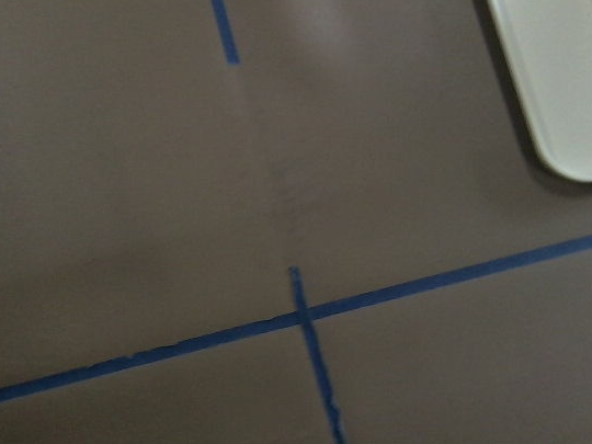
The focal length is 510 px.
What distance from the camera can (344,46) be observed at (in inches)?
15.70

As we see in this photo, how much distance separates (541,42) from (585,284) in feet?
0.618

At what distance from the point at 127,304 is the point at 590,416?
34.1cm

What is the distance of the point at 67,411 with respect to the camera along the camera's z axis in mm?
372

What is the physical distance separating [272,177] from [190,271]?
93 mm

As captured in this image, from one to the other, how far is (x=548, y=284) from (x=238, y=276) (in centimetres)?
22.6

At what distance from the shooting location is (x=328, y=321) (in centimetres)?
37.1

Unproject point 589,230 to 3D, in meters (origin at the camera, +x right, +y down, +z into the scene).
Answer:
(0.215, 0.006, 0.370)

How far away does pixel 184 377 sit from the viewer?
0.371m

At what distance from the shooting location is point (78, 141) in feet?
1.307

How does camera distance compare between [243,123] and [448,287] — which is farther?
[243,123]

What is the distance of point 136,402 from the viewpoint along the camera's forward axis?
370 millimetres

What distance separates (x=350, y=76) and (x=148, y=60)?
0.159 m

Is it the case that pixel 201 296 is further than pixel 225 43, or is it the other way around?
pixel 225 43

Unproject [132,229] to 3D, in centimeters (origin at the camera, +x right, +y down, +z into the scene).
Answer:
(-12.3, 0.6, 38.7)

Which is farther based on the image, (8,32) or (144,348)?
(8,32)

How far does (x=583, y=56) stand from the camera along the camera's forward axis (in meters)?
0.390

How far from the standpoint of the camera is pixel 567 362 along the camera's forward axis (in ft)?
1.178

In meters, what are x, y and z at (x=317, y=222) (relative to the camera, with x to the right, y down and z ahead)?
(0.016, 0.000, 0.381)

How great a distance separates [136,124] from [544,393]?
1.183 ft

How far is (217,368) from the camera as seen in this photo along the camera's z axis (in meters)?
0.370
